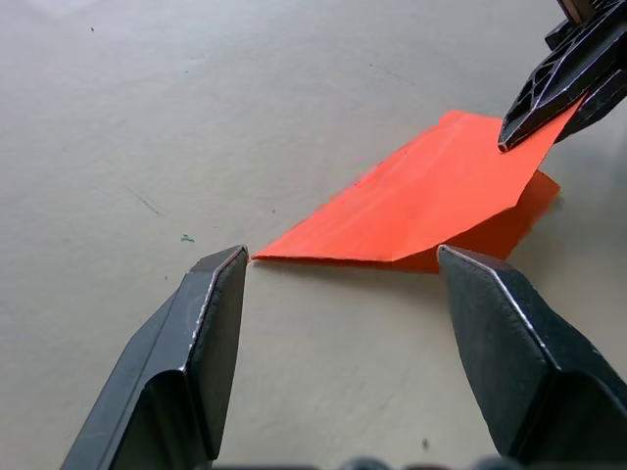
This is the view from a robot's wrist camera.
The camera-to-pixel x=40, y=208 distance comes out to 13.6 centimetres.
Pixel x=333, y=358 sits 12.6 centimetres from the camera.
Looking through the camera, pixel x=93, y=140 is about 15.9 centimetres away.
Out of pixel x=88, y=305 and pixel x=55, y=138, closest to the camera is pixel x=88, y=305.
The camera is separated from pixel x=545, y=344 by 6.2 centimetres.
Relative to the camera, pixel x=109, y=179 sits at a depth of 14.9 centimetres.
